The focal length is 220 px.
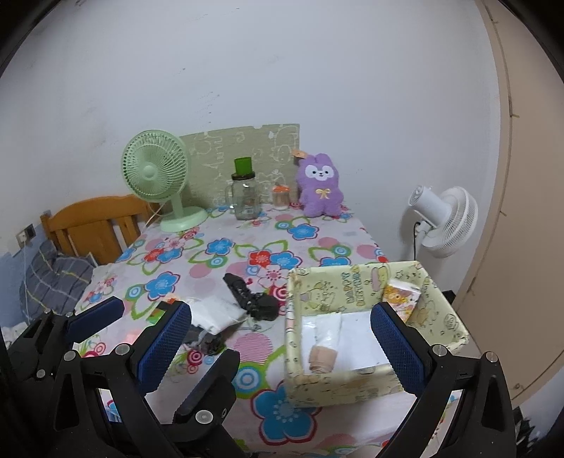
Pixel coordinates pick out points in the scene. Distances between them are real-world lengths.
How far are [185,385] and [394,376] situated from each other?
0.253 metres

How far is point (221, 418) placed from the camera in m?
0.062

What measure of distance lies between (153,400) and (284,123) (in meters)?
0.780

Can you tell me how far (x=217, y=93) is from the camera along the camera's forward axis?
22.97 inches

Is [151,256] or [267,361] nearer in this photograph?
[267,361]

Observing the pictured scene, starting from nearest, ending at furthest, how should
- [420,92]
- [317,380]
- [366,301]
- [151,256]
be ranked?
1. [317,380]
2. [366,301]
3. [151,256]
4. [420,92]

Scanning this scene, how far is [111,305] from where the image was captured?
0.404 feet

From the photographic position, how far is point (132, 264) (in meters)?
0.477

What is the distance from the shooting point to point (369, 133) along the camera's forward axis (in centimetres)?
66.1

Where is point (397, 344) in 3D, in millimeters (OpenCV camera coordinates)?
(50, 44, 76)

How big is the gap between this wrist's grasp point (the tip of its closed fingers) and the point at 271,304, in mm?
203

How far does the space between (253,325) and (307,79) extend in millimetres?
725

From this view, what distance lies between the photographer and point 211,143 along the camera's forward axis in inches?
26.51

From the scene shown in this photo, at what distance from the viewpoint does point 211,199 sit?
2.536ft

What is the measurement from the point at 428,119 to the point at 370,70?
30.6cm

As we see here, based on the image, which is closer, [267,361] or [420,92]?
[267,361]

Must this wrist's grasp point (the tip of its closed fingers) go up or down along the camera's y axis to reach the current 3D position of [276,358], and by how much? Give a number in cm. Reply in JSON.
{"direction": "down", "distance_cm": 12.3}

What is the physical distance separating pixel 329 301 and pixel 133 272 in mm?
459

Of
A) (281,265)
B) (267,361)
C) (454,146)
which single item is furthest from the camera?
(454,146)

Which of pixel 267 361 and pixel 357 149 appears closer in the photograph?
pixel 267 361

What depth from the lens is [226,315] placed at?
0.945 ft

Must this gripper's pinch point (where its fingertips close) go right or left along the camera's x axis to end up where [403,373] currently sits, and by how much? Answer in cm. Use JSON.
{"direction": "right", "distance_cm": 5.0}

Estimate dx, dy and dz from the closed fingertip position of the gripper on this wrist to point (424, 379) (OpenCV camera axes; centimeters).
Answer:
(5.1, 1.3, -7.6)

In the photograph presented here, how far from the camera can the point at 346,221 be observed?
62.5cm

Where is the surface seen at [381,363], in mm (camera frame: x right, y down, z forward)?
(134, 161, 232)

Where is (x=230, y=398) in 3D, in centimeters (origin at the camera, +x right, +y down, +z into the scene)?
(-2.2, 6.8, 7.4)

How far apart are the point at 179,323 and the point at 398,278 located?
0.291 metres
